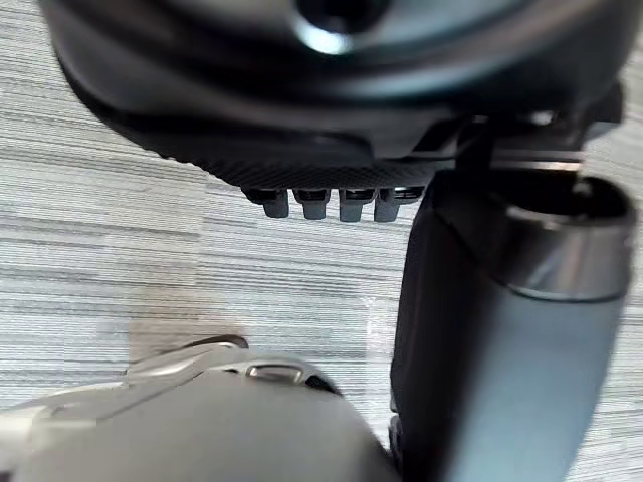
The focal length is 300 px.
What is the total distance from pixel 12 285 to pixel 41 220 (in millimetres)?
109

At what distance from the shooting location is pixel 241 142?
0.05 metres

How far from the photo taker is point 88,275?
480 mm

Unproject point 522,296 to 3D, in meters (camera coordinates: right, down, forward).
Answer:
(0.022, 0.005, 0.035)

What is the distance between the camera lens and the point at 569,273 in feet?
0.11

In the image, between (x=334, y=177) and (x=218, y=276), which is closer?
(x=334, y=177)

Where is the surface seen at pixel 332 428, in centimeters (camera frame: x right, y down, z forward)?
(0.0, 5.0, 8.7)

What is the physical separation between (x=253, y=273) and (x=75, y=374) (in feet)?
1.00

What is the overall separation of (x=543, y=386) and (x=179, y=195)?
1.933ft

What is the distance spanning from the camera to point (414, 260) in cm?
5.3

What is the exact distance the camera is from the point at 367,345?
0.57 m

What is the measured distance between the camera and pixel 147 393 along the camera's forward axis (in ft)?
0.38

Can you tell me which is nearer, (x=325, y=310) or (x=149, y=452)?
(x=149, y=452)

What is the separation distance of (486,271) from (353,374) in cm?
56.4

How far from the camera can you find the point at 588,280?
3.5 centimetres

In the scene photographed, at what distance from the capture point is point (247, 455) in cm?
7.0

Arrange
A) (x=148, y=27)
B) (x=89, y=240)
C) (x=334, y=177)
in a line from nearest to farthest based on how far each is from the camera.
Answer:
1. (x=148, y=27)
2. (x=334, y=177)
3. (x=89, y=240)

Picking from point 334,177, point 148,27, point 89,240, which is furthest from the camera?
point 89,240

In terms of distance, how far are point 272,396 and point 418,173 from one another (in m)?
0.10

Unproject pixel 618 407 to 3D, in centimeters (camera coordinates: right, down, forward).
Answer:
(71.3, 37.5, 73.1)

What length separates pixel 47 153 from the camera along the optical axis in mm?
489

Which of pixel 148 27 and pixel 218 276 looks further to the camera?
pixel 218 276

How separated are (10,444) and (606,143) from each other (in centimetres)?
124.3
